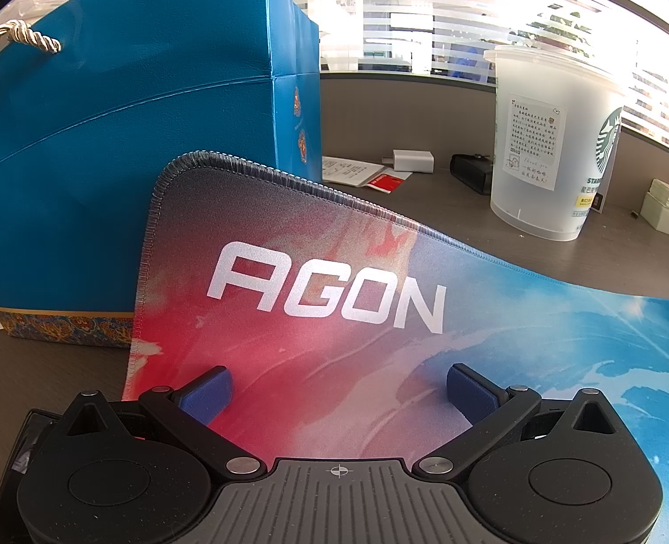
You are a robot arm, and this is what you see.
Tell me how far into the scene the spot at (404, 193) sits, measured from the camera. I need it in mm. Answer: Roughly 341 mm.
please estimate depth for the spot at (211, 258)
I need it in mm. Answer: Roughly 104 mm.
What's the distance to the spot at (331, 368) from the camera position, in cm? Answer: Roughly 15.3 cm.
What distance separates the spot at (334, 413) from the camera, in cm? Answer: Roughly 13.7 cm.
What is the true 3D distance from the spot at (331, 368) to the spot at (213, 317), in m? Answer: Roughly 0.065 m.
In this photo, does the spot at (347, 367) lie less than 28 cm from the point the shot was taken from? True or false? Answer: True.
